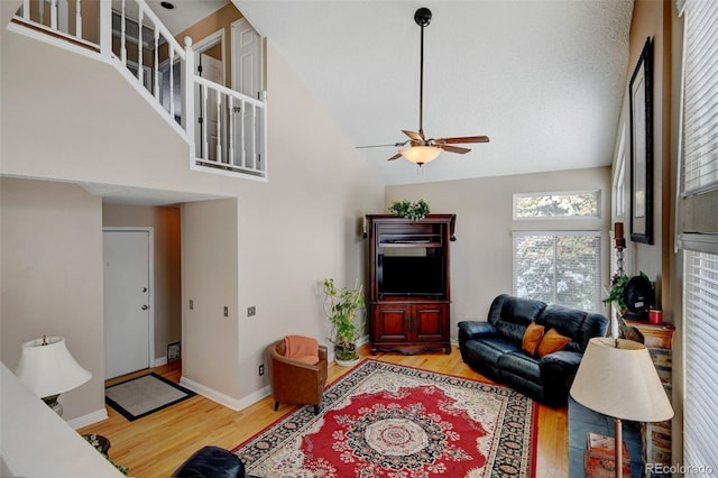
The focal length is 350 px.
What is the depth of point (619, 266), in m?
3.145
